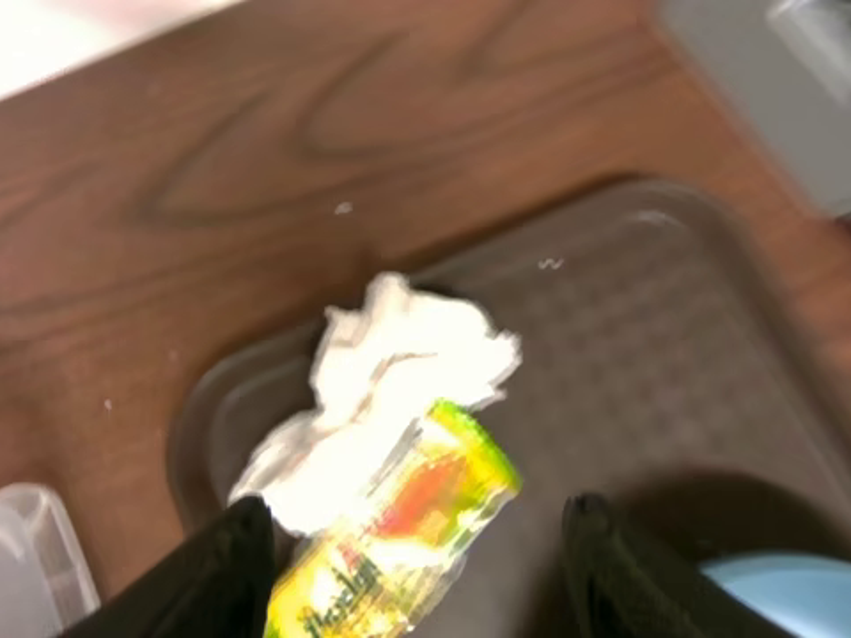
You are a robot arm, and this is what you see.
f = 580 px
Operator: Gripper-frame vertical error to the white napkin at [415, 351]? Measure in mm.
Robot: Down: 52 millimeters.
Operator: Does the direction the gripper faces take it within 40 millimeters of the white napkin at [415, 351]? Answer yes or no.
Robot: No.
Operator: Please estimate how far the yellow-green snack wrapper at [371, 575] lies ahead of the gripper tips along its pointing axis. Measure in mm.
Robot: About 102 millimeters.
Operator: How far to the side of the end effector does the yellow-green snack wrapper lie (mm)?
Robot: Left: 17 millimeters.
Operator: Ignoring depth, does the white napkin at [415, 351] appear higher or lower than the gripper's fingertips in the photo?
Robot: Higher.
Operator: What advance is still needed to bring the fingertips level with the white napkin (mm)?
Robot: About 151 millimeters.
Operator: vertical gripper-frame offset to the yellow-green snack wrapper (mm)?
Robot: Down: 134 millimeters.
